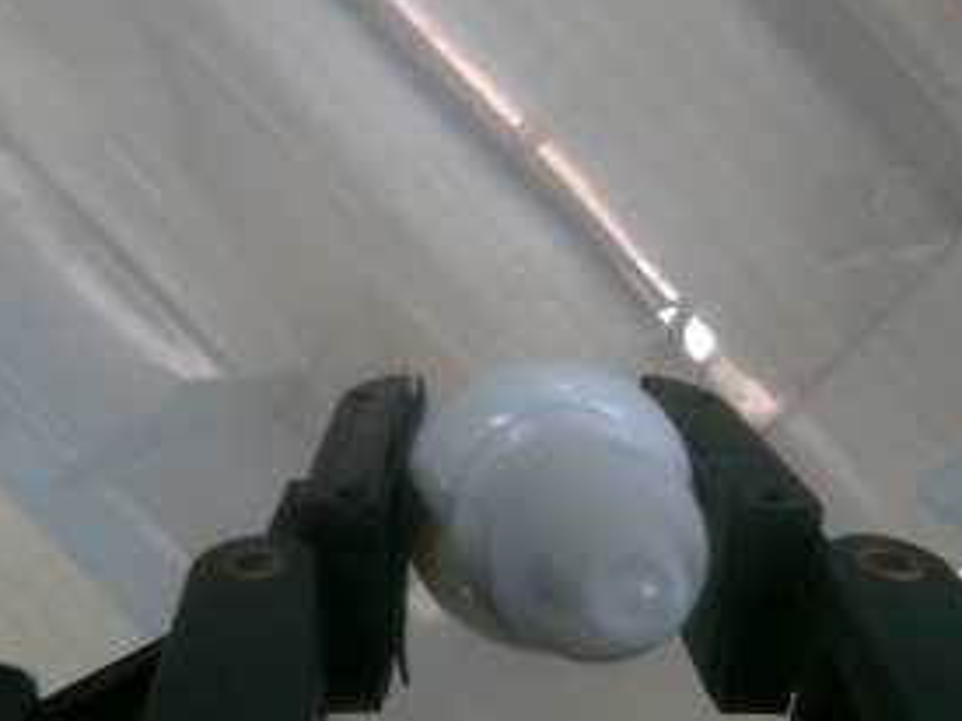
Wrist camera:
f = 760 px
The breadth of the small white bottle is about 1 in.
